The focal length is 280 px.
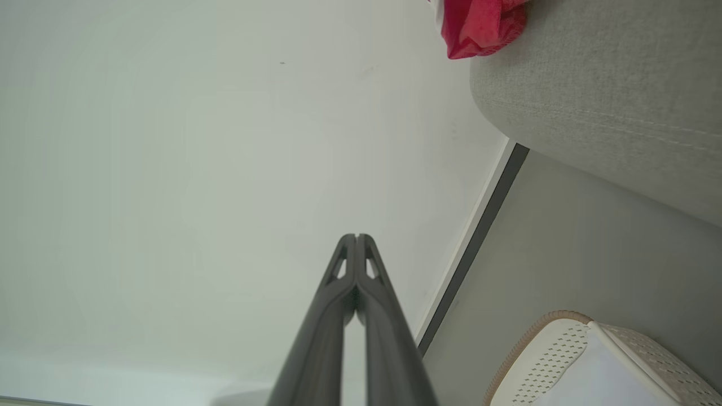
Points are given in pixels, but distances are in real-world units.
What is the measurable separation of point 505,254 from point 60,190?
106.3cm

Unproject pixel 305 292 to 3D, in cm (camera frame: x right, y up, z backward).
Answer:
(-16.0, -20.3, -80.8)

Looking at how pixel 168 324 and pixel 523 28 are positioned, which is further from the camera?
pixel 168 324

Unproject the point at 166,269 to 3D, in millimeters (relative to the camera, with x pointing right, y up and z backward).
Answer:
(-516, -122, -724)

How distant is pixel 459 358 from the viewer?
2.646 ft

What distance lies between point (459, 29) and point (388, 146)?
1.318 feet

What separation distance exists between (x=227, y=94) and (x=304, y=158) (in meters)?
0.19

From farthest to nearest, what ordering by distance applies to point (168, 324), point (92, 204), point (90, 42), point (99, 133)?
point (168, 324), point (92, 204), point (99, 133), point (90, 42)

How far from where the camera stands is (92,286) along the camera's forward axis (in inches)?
28.44

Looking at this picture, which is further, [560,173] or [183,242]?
[183,242]

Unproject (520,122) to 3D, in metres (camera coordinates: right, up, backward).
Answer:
(0.164, 0.103, -0.277)

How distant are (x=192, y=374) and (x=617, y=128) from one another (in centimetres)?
122.8

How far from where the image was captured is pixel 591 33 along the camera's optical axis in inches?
6.64

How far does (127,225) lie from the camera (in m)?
0.65

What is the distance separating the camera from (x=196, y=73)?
520 mm

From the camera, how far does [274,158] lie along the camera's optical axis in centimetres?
61.5

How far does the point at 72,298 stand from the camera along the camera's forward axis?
73.4 cm

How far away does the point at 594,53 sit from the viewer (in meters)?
0.17

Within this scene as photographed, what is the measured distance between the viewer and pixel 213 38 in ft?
1.63

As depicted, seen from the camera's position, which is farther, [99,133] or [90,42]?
[99,133]

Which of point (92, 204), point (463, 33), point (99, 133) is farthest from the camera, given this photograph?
point (92, 204)

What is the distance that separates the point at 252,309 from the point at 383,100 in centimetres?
68.2

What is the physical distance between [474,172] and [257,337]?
811 mm
